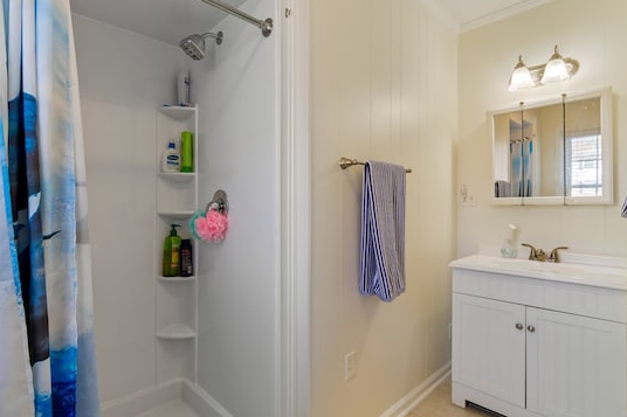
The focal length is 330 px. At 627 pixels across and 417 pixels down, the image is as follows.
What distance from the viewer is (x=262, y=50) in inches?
55.7

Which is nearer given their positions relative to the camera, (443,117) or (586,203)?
(586,203)

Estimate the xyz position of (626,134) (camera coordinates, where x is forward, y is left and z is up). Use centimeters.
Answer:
(171, -167, 39)

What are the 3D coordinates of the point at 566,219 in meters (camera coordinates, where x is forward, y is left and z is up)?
(1.90, -1.48, -0.06)

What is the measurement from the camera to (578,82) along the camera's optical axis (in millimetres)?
1848

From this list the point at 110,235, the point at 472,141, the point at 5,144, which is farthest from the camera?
the point at 472,141

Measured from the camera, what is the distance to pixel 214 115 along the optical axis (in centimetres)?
181

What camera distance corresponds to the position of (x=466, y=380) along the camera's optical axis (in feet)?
6.14

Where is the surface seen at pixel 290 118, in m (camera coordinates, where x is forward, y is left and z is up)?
(1.31, 0.09, 0.36)

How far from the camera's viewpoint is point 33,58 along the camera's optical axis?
761 millimetres

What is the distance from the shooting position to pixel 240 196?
1599 mm

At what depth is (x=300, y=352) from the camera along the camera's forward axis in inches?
52.7

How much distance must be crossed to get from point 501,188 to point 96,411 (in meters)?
2.26

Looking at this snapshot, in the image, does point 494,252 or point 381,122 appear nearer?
point 381,122

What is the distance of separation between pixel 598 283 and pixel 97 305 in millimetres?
2476

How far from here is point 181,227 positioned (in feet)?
6.89

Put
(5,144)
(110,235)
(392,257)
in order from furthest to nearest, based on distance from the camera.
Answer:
(110,235)
(392,257)
(5,144)

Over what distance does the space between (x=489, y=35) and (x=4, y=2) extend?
247 centimetres

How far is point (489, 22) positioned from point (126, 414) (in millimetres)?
3285

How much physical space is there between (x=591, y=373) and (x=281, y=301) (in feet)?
4.74

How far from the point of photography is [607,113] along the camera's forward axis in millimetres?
1731

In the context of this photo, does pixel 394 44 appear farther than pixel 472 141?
No

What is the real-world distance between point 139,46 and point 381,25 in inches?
55.1
